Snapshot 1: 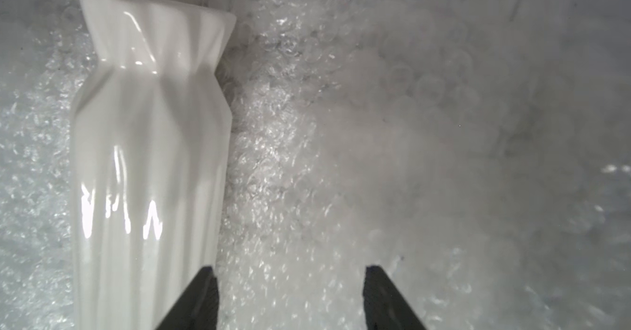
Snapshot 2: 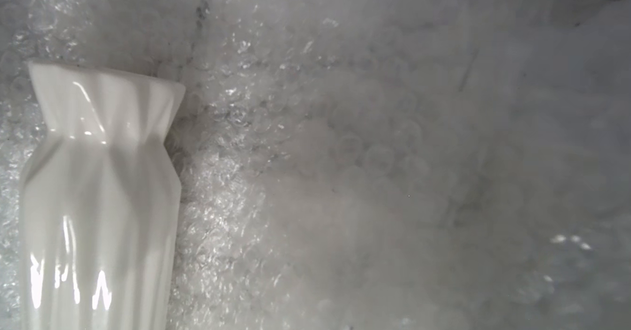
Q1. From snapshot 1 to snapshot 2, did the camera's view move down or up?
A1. up

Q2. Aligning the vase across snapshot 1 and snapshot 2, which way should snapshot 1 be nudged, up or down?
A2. down

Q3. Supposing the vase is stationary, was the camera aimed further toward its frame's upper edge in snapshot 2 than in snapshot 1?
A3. yes

